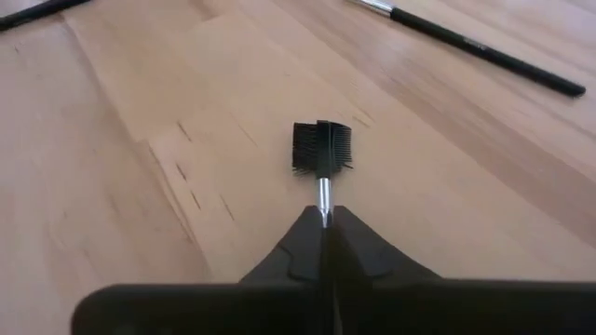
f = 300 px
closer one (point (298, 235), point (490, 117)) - Point (298, 235)
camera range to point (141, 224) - 95 mm
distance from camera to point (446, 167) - 105 mm
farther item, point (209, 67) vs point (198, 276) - Point (209, 67)
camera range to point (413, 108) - 117 mm
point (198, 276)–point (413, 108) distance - 97 mm
